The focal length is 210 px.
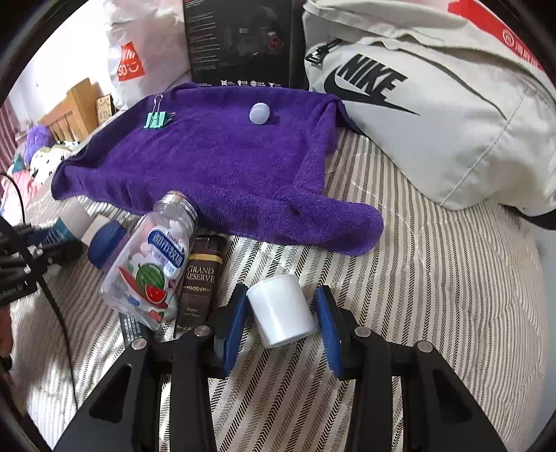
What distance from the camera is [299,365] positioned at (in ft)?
0.33

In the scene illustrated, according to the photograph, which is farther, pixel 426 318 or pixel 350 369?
pixel 426 318

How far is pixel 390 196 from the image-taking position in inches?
6.91

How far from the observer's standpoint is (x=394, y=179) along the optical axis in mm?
190

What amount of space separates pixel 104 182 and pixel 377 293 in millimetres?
242

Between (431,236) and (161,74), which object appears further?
(161,74)

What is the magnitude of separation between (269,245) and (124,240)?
0.10 meters

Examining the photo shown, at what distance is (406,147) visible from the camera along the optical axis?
16.8cm

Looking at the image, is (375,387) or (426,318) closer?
(375,387)

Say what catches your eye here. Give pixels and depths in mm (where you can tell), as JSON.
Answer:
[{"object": "dark Grand Reserve box", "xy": [202, 278], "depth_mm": 120}, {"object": "small white cup", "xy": [281, 315], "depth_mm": 94}, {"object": "clear candy bottle", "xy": [153, 264]}]

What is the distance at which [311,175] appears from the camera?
131 mm

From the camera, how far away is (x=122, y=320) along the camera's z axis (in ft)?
0.33

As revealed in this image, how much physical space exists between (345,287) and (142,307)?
0.382ft

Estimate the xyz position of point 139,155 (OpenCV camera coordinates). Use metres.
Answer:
(-0.178, -0.101, 0.207)

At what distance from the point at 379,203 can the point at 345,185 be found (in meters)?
0.03

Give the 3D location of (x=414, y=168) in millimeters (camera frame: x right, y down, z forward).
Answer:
(129, -67, 173)

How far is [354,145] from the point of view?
221 millimetres

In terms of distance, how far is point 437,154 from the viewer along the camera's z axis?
0.460 feet
